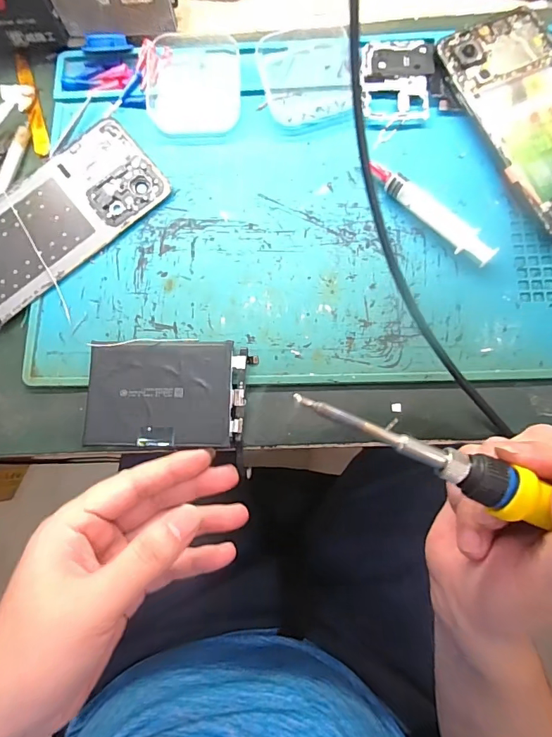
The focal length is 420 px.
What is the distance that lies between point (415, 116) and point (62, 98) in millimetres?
249

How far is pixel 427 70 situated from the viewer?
0.950ft

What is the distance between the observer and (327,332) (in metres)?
0.264

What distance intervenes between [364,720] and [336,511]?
229 millimetres

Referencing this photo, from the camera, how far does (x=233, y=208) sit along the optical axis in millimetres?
284

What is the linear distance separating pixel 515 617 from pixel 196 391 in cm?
19.1

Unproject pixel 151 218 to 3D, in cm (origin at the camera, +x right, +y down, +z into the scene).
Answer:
(-8.4, -10.1, 28.5)

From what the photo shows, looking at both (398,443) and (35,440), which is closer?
(398,443)

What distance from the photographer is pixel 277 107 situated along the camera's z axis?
0.952 feet

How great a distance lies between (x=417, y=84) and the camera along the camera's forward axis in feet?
0.944

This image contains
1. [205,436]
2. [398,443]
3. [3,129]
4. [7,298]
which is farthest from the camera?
[3,129]

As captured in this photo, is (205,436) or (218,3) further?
(218,3)

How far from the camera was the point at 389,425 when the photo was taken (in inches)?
9.93

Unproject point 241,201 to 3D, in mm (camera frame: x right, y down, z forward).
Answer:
(-23, -113, 285)

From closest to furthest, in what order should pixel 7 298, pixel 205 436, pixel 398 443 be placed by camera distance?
pixel 398 443
pixel 205 436
pixel 7 298

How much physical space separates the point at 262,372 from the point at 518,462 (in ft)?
0.472

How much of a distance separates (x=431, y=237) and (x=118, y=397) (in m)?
0.220

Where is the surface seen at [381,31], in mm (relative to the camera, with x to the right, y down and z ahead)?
(75, -241, 303)

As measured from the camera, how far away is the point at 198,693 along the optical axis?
1.058ft

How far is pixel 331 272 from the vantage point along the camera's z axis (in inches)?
10.70

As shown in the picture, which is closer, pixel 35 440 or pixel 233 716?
pixel 35 440

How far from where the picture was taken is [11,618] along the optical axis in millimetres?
188

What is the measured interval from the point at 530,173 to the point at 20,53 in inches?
14.43
